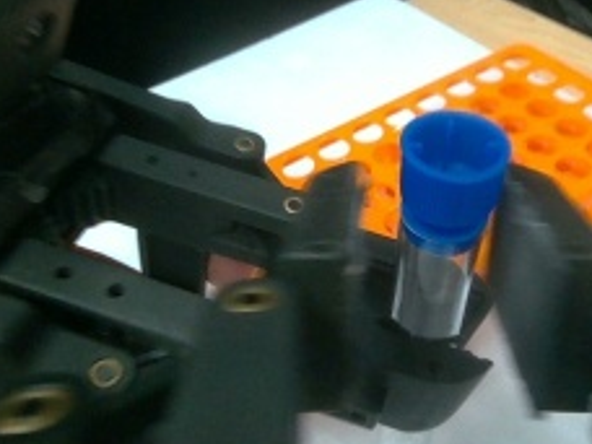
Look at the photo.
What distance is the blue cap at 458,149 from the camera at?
3.5 inches

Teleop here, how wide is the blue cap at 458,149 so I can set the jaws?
0.6 inches

